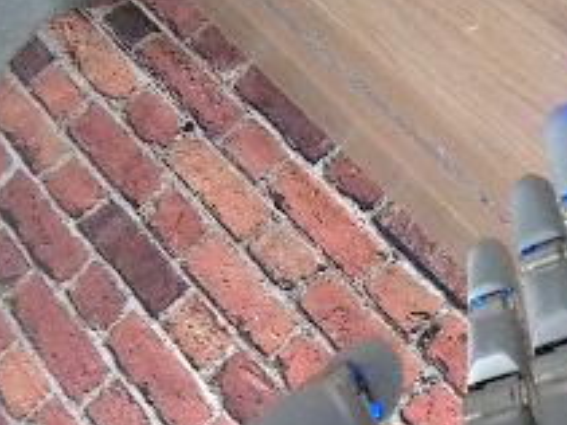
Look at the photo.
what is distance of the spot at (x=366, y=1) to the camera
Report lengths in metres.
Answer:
0.392 m
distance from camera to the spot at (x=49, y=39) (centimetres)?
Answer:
115.1 cm
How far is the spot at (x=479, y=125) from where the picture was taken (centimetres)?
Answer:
36.0 cm
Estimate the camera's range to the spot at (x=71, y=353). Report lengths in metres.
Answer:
0.877 m
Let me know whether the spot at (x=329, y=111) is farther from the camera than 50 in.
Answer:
no
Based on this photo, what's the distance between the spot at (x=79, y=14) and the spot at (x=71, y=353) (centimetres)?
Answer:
52.2 cm
